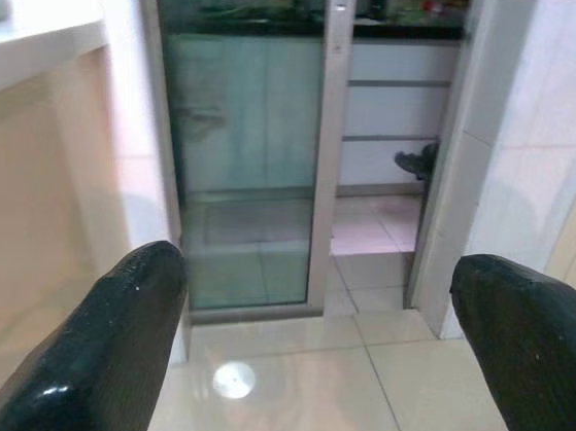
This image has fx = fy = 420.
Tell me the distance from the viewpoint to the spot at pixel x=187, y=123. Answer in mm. 942 millimeters
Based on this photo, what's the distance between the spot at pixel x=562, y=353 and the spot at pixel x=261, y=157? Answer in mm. 964 millimeters
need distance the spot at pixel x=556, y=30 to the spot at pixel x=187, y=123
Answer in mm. 749 millimeters
